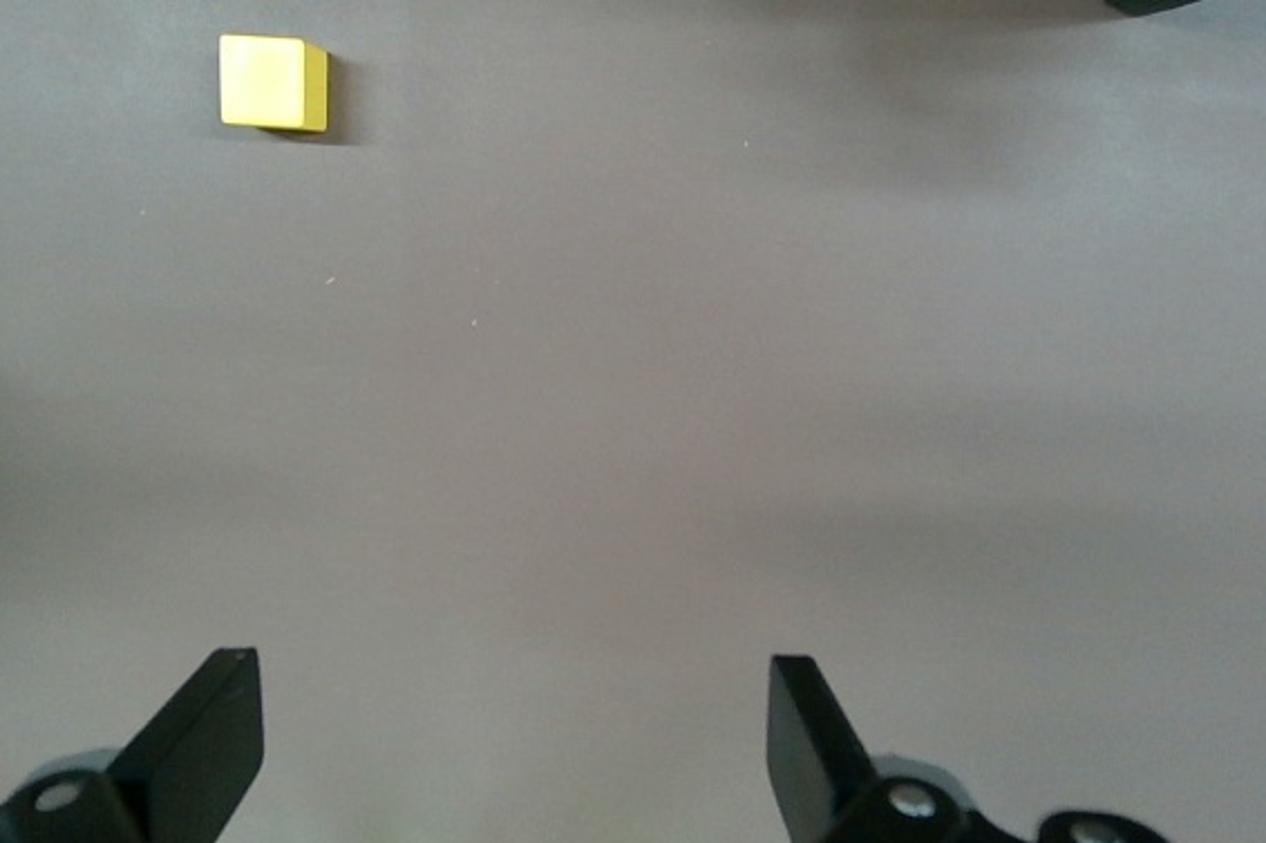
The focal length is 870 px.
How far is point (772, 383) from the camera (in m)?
0.576
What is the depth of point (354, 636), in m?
0.622
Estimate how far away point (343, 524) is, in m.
0.605
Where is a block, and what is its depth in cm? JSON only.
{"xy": [274, 83], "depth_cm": 50.2}
